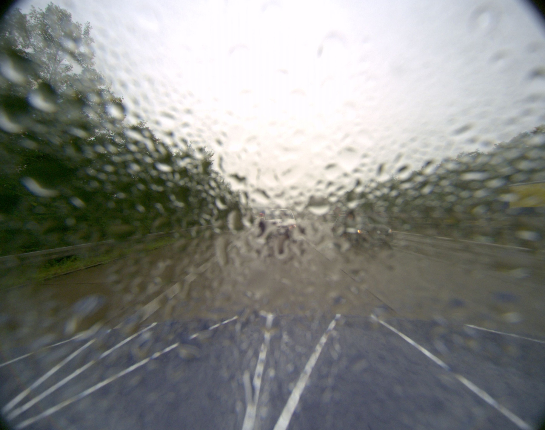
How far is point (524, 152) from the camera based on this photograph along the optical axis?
30.9 meters

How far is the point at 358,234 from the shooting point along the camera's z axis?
10403mm

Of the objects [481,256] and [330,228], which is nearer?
[481,256]

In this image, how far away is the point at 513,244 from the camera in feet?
27.8

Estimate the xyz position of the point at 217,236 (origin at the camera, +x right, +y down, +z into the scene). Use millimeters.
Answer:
(-4626, 1798, 16434)

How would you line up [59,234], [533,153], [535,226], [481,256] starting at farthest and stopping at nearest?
[533,153] > [59,234] > [535,226] > [481,256]

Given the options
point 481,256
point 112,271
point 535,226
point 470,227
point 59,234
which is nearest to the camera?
point 112,271

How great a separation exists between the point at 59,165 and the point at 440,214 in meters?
54.5

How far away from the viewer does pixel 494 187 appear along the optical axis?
1252 inches

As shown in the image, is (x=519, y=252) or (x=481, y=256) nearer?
(x=481, y=256)

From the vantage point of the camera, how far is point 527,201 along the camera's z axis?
1768 cm

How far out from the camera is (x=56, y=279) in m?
5.28

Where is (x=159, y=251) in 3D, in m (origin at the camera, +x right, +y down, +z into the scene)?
(-5.59, 1.81, 9.67)

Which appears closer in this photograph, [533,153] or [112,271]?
[112,271]

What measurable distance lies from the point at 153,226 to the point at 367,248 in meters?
16.8

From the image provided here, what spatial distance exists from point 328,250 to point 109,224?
13.0 metres

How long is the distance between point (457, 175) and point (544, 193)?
92.4ft

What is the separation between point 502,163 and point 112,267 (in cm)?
5436

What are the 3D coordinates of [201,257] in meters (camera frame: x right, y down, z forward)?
(-2.91, 1.75, 7.98)

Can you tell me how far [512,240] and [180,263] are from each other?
1467cm

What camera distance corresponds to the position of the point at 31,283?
5.06 m

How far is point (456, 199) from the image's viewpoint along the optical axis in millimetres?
37861

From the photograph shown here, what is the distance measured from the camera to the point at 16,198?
7.95m
